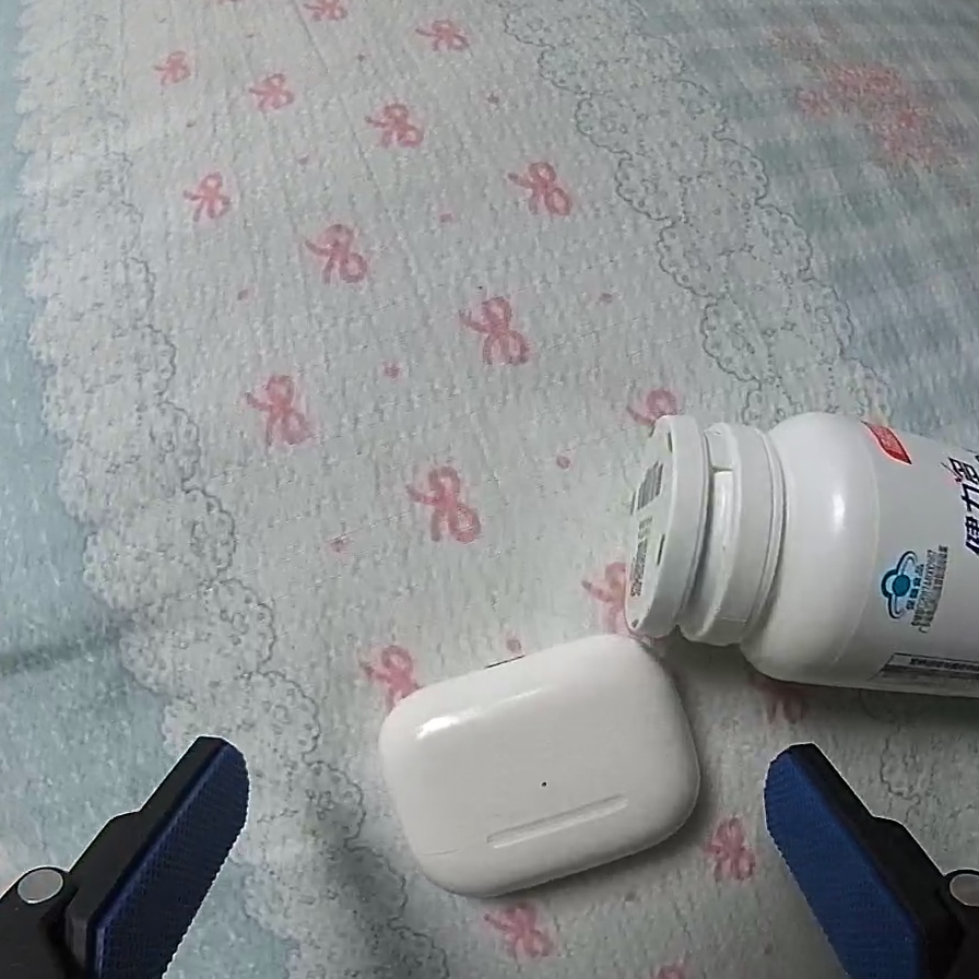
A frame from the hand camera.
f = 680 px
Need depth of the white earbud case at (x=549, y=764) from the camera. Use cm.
11.5 cm.
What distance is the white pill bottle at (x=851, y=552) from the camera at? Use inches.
3.6 in.
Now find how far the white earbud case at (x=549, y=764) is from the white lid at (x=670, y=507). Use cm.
5.0 cm.
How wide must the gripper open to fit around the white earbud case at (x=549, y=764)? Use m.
0.056 m.
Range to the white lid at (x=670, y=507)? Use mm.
97 mm.
